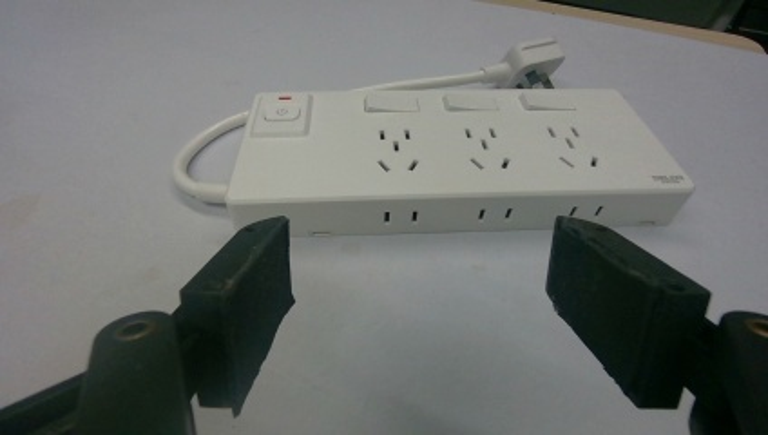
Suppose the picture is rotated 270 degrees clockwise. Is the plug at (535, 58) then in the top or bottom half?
Top.
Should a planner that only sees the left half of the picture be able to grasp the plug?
No.
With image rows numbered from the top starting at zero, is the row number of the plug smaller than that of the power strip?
Yes.
